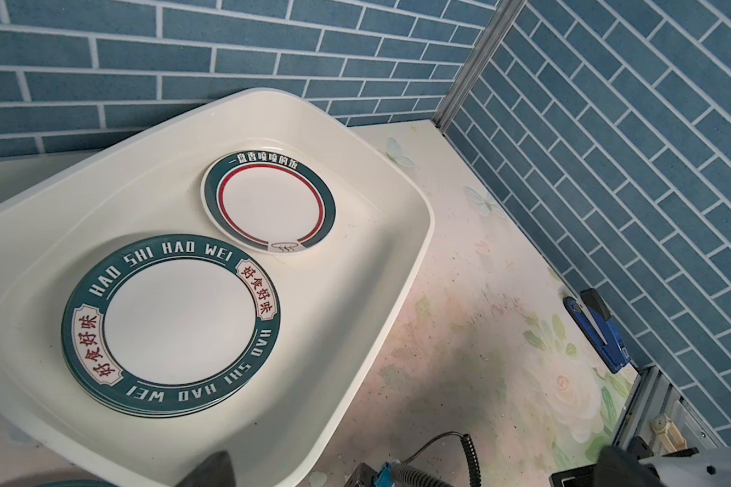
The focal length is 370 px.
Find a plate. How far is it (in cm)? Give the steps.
Pixel: (173, 311)
Edges: (144, 239), (197, 410)
Apparent span = √((197 − 144)² + (410 − 239)²) = 179 px
Physical span ≈ 17.8 cm
Depth = focal length × physical span ÷ apparent span = 370 × 17.8 ÷ 179 = 36.8 cm
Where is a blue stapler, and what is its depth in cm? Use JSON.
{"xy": [604, 336], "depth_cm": 71.3}
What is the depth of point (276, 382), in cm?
40.9
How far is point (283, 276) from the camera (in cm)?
48.2
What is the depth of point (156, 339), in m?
0.357
